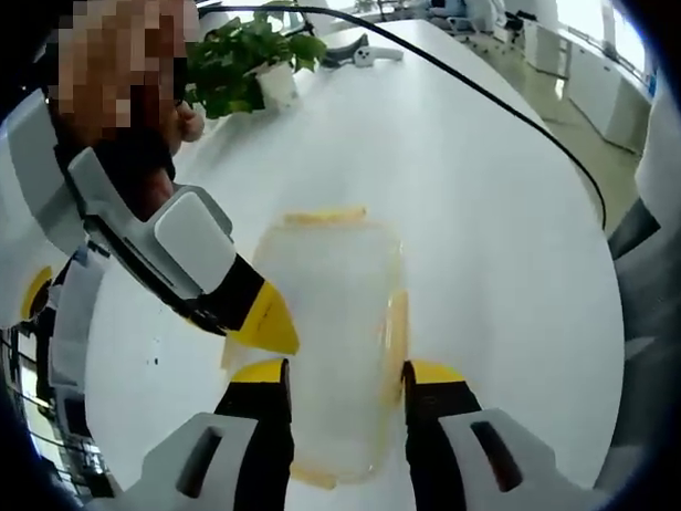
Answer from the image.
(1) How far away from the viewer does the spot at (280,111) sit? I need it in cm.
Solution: 43.3
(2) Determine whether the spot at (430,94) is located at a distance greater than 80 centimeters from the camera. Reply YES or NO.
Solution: NO
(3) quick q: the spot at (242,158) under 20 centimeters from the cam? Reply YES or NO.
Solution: NO
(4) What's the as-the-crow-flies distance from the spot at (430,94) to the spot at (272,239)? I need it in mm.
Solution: 363
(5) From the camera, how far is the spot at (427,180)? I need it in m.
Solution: 0.240
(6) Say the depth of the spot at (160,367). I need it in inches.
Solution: 9.4
